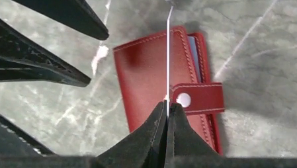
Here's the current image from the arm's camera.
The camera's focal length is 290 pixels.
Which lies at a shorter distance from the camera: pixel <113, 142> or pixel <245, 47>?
Pixel <245, 47>.
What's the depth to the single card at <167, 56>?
20.9cm.
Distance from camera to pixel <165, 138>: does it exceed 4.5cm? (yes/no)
Yes.
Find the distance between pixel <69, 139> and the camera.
31.3cm.
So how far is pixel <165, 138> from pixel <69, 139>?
23.4cm.
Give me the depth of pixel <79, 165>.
3.4cm.
